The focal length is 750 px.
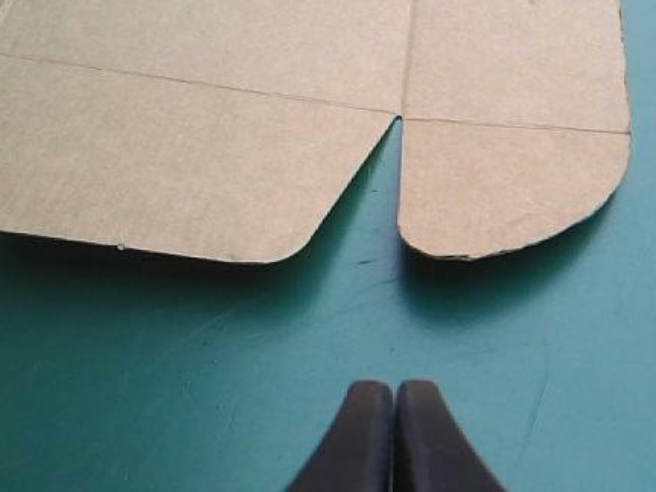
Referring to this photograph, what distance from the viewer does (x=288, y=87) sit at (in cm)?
31.5

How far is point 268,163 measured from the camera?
288 millimetres

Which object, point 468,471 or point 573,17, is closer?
point 468,471

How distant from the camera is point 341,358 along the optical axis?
0.847 ft

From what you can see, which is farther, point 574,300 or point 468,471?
point 574,300

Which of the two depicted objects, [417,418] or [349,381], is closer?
[417,418]

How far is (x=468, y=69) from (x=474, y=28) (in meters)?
0.027

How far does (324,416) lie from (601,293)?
10.7 cm

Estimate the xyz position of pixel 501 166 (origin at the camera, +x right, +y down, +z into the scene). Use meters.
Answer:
(0.068, -0.031, 0.289)

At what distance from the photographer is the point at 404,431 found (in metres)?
0.100

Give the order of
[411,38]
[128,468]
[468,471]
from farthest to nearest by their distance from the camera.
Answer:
1. [411,38]
2. [128,468]
3. [468,471]

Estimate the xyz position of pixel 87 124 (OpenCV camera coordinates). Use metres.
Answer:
(-0.092, -0.047, 0.300)

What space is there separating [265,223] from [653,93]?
0.580 feet

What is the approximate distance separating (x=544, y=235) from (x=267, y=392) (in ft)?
0.365

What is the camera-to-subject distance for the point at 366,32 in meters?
0.340

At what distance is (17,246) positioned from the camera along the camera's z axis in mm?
295

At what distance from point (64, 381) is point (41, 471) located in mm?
30

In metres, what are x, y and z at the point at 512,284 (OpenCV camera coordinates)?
(0.067, 0.014, 0.269)

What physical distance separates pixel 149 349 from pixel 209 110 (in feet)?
0.326

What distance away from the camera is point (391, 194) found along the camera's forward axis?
296mm

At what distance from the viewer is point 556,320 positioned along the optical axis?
0.259m

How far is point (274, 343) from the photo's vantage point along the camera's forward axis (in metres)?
0.263

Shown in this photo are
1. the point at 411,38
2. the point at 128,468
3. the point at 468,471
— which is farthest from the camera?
the point at 411,38
